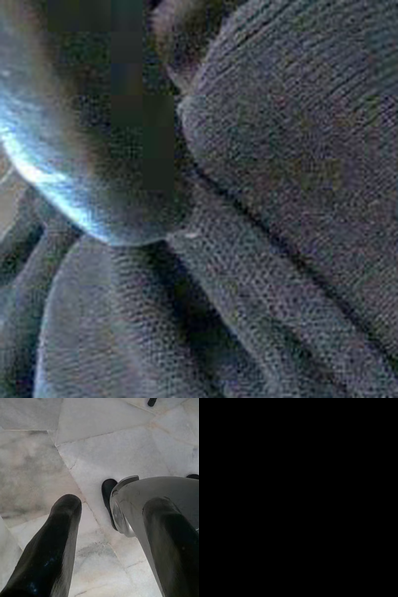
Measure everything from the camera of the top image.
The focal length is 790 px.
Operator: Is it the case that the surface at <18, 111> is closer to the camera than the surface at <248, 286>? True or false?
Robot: True.
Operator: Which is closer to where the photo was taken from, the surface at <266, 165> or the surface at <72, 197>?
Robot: The surface at <72, 197>.
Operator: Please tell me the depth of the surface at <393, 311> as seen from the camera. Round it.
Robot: 4 inches.
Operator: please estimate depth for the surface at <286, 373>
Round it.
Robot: 4 inches.
